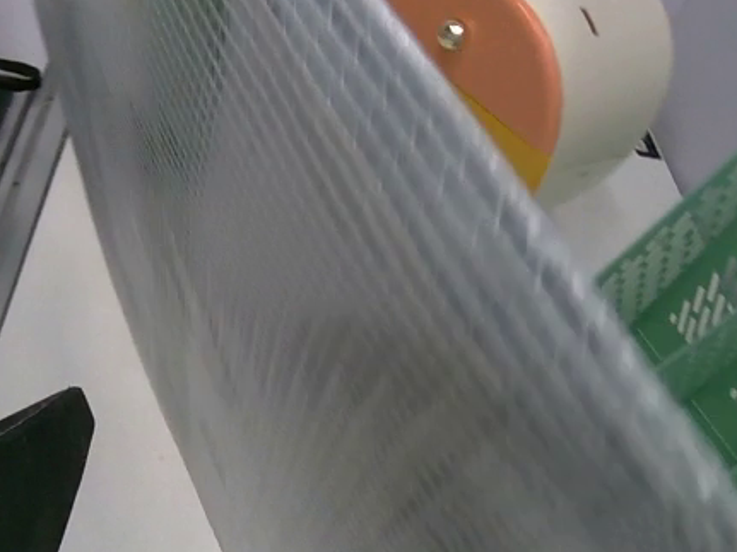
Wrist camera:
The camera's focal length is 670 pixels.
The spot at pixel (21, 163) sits 606 millimeters from the camera.
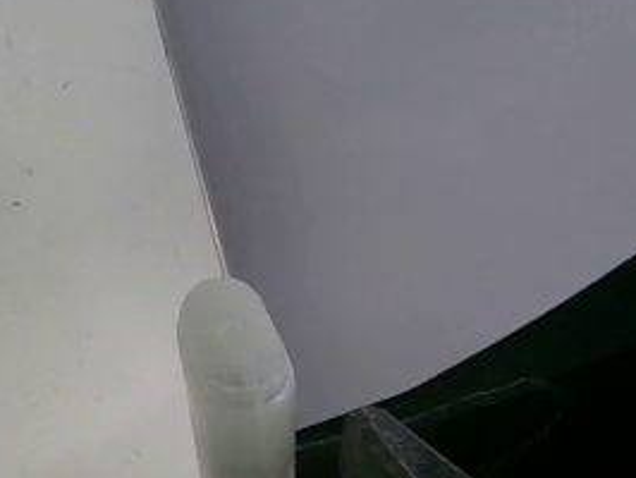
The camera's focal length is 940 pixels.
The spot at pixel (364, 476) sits 131 millimeters from the camera.
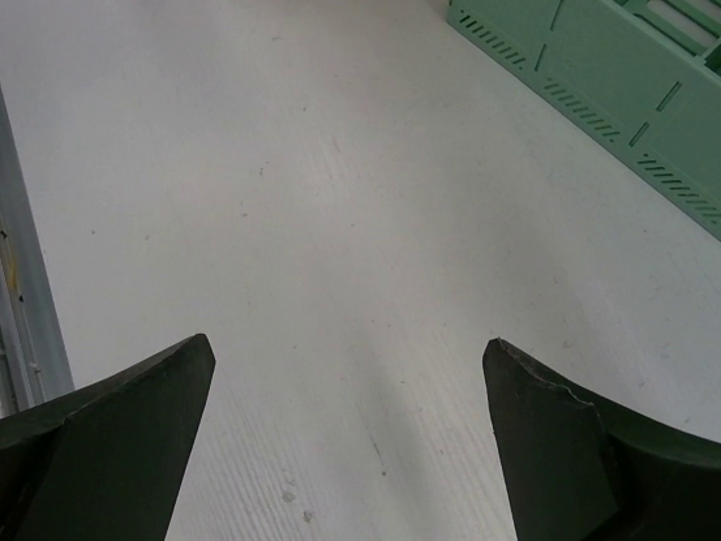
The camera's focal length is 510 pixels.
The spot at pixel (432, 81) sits 366 millimeters from the camera.
